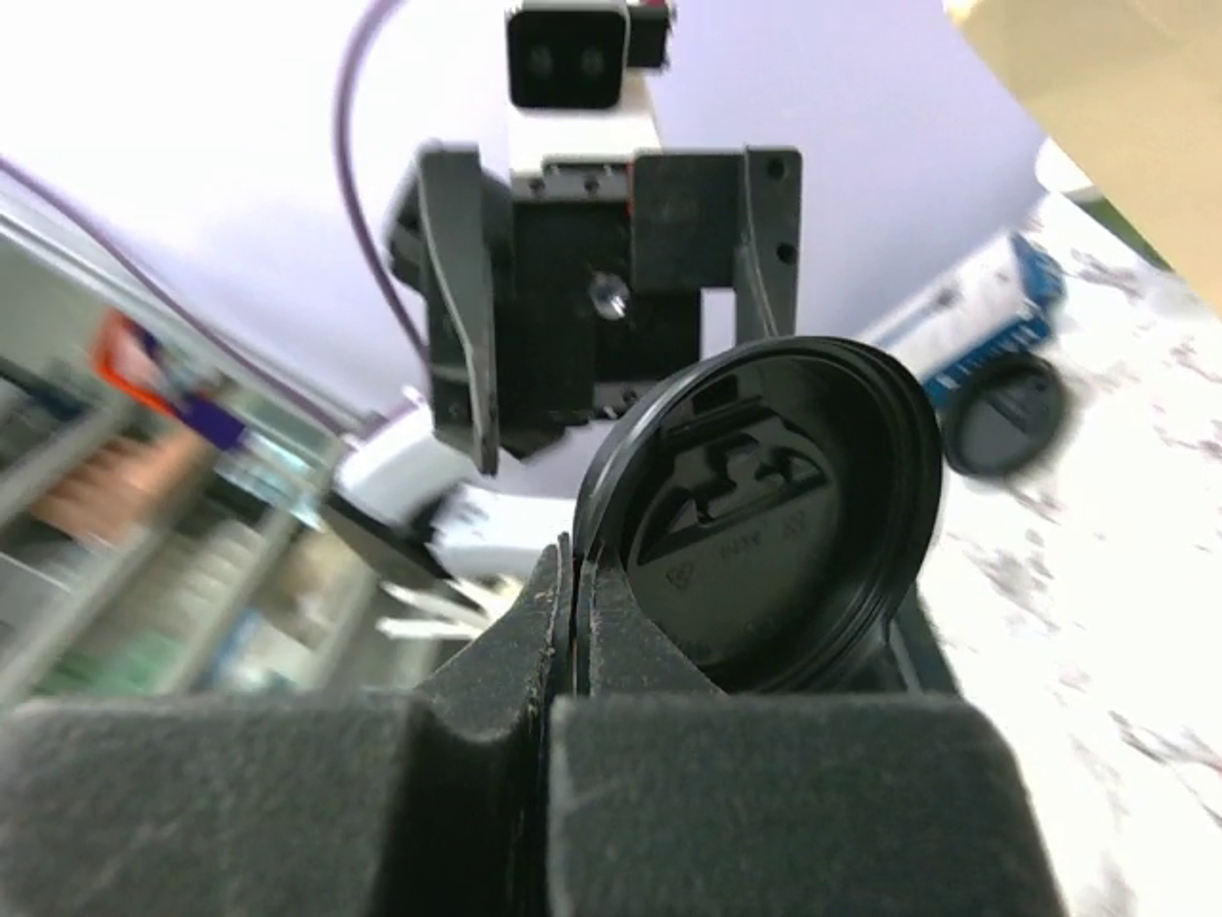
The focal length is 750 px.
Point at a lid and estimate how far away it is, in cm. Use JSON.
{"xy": [1003, 419], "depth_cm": 51.4}
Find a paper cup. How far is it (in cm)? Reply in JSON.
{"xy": [1051, 172], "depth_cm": 45.2}
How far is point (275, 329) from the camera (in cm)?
70.1
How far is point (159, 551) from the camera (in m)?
2.146
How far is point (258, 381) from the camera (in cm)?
72.7
